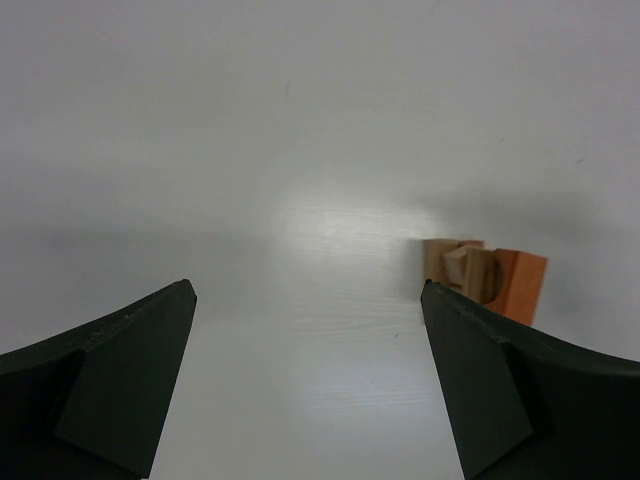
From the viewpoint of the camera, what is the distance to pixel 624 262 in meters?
0.460

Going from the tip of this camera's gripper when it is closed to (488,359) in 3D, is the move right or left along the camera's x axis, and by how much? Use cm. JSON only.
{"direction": "right", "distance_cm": 4.5}

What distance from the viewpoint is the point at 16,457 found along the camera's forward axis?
67 millimetres

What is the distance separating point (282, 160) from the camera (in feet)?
1.201

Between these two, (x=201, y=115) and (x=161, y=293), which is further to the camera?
(x=201, y=115)

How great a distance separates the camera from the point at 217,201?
35.5 centimetres

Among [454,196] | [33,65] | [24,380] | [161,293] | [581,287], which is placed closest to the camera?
[24,380]

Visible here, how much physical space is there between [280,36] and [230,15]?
47 mm

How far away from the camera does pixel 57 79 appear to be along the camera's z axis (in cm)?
32.2

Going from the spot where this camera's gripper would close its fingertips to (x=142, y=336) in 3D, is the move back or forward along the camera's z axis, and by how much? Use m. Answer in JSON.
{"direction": "back", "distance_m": 0.042}

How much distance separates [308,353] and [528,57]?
389 millimetres

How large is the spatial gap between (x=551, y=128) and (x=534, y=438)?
1.463ft

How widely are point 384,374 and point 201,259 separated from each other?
21.5cm

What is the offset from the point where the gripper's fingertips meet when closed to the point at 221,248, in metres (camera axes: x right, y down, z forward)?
(-0.087, -0.011, 0.208)

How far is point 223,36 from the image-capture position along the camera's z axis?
1.147 ft

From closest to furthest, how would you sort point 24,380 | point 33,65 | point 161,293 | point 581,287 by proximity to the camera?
point 24,380 → point 161,293 → point 33,65 → point 581,287

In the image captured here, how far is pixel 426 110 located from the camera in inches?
15.57

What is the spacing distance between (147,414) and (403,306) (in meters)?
0.320

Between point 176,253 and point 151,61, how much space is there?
16.8cm

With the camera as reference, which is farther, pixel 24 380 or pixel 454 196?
pixel 454 196

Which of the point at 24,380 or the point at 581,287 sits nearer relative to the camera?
the point at 24,380

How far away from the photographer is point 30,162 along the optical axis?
32.0cm

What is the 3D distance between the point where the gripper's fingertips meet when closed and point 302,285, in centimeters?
22.9

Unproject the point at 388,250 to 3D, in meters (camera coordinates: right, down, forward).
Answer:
(0.065, 0.010, 0.394)

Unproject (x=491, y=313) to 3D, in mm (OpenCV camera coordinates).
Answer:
(45, 19, 104)

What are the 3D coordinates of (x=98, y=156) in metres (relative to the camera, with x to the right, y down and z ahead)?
(-0.192, -0.072, 0.332)

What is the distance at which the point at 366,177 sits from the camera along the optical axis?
0.385 metres
